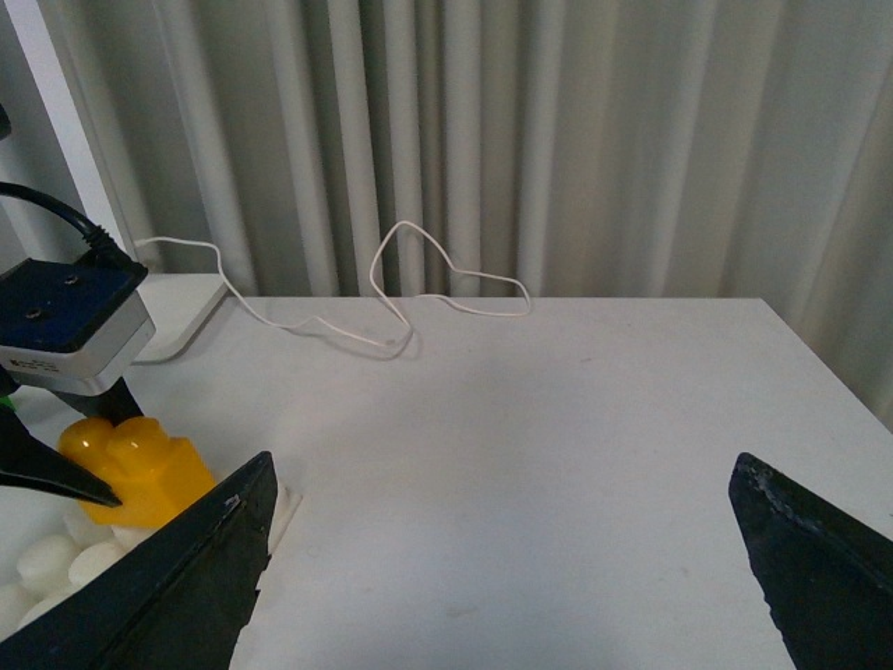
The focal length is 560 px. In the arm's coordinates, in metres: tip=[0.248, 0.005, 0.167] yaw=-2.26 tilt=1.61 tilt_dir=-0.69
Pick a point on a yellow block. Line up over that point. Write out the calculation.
Yellow block: pixel (154, 471)
Spot straight below the gripper: below the picture
Gap right in the picture: about -0.156 m
Gap up in the picture: about 0.133 m
Picture right, in the arm's axes = (cos(yaw), sin(yaw)) = (cos(-2.26), sin(-2.26)) = (-0.636, -0.772)
Picture up, in the arm's axes = (-sin(yaw), cos(yaw)) = (0.772, -0.636)
Move = gap right * picture right + gap up * picture up = -0.156 * (-0.636, -0.772) + 0.133 * (0.772, -0.636) = (0.202, 0.036) m
Goal = tip + move = (0.248, 0.005) + (0.202, 0.036) = (0.450, 0.041) m
Length of the move = sqrt(0.202^2 + 0.036^2) = 0.205 m
Lined up to begin with (within 0.02 m)? 0.205 >= 0.02, so no
